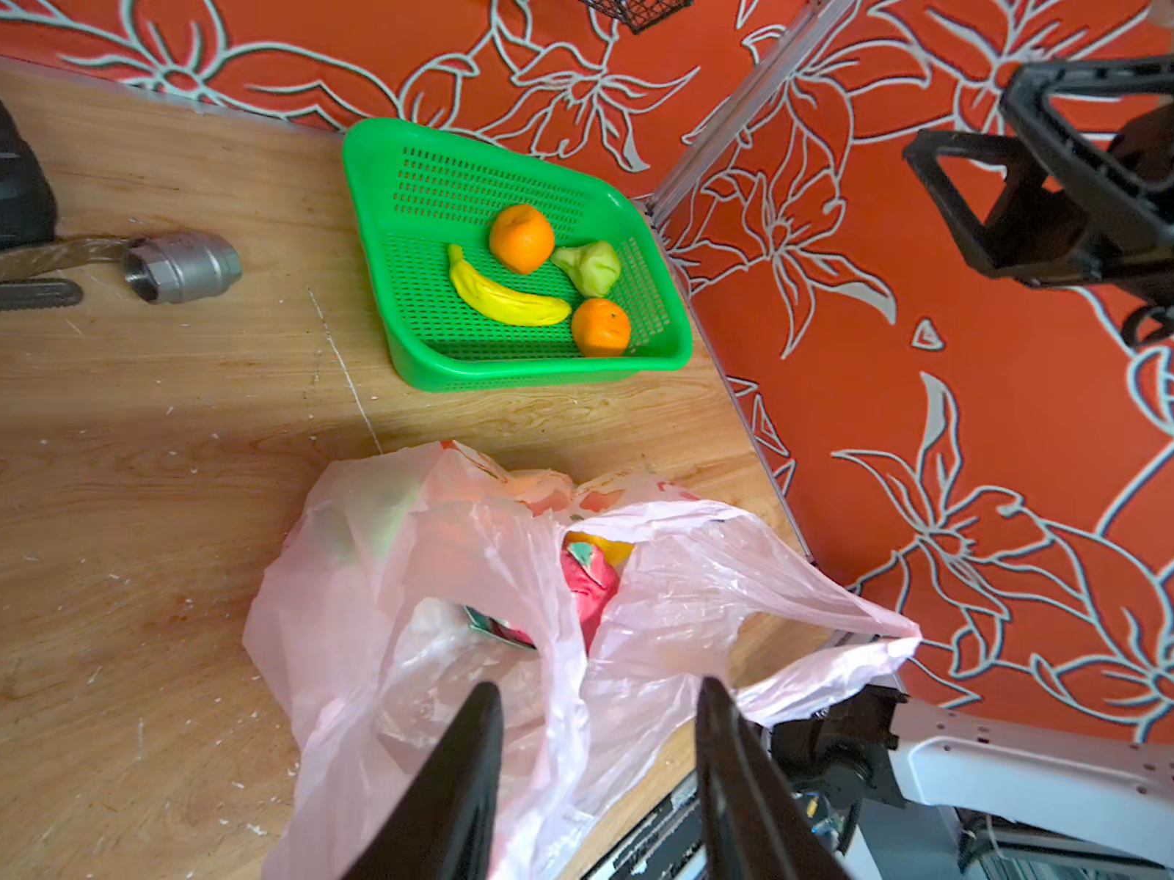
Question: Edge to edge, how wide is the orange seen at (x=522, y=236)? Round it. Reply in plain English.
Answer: Maybe 7 cm.

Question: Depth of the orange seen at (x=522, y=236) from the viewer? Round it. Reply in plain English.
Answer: Roughly 58 cm.

